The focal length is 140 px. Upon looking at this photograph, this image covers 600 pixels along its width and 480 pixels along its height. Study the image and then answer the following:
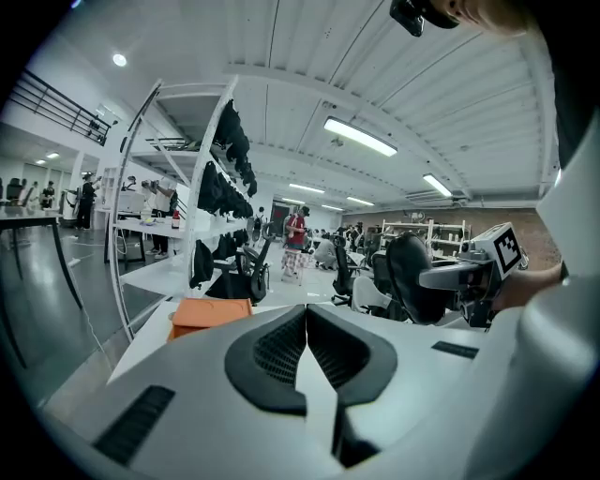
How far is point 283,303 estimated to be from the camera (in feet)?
6.819

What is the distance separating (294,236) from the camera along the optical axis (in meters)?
3.033

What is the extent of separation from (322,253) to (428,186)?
12.129ft

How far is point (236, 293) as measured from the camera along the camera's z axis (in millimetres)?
1202

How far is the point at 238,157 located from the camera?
101.3cm

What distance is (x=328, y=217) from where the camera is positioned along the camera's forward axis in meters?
4.998

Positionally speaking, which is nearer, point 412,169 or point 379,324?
point 379,324

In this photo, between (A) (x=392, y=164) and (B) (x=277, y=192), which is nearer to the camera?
(A) (x=392, y=164)

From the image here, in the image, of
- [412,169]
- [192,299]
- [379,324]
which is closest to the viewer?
[379,324]

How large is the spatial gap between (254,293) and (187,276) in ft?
2.405

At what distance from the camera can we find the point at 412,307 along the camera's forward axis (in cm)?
18.0

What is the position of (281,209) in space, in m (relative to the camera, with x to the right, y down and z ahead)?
(-0.660, -0.897, 4.684)

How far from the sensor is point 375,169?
3223mm

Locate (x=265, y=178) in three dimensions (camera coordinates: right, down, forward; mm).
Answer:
(-1207, -1956, 4548)

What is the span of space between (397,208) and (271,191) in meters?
4.478

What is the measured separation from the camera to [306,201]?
15.890 feet

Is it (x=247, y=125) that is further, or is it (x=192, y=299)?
(x=247, y=125)

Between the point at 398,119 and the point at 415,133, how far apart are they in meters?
0.417

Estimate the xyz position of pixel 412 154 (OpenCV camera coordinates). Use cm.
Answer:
(214.3, -159.4, 211.7)

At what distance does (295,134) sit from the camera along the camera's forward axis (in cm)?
245.7

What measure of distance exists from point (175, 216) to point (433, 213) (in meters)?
5.896

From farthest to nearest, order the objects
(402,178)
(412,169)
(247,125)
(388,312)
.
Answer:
(402,178)
(412,169)
(247,125)
(388,312)

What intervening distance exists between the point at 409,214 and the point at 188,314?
18.846ft
